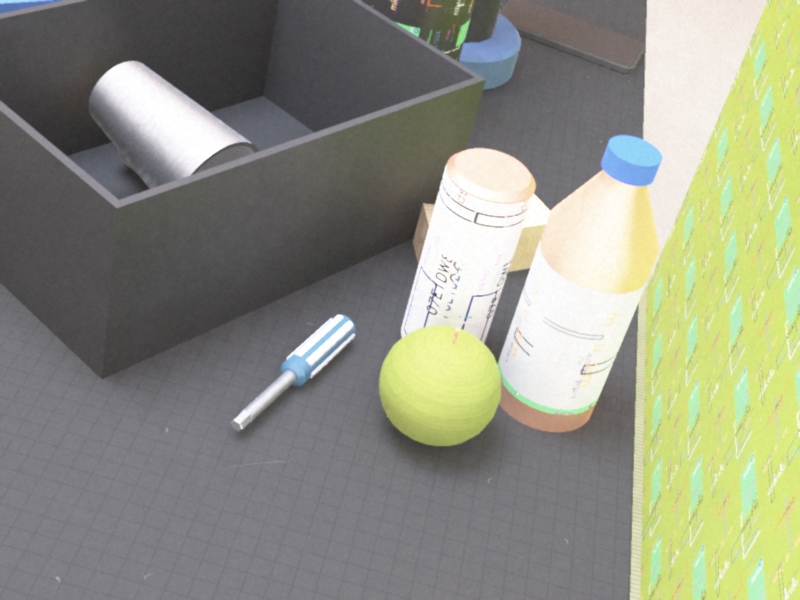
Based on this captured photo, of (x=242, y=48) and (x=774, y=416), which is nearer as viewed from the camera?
(x=242, y=48)

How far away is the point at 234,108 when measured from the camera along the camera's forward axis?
968 mm

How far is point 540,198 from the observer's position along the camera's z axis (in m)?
0.965

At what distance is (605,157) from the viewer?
2.212ft

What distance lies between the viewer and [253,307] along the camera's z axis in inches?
30.94

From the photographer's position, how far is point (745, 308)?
1.652m

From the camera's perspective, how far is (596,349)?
0.720 metres

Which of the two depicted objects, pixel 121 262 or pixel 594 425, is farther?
pixel 594 425

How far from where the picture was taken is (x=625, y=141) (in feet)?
2.227

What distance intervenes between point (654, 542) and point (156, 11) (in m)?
1.205

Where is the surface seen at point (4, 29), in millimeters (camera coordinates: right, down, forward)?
(-244, -167, 772)

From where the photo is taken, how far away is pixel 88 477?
65.5 centimetres

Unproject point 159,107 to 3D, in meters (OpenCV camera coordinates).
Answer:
(-0.145, -0.116, 0.753)

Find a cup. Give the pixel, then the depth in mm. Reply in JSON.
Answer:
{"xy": [161, 126], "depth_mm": 746}

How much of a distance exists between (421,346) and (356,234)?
152 mm

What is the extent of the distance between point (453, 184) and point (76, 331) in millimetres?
230

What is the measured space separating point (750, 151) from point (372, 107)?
43.32 inches

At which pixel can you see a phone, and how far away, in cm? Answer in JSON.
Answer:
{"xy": [574, 36], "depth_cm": 119.1}

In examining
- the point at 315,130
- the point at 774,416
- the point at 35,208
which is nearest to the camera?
the point at 35,208
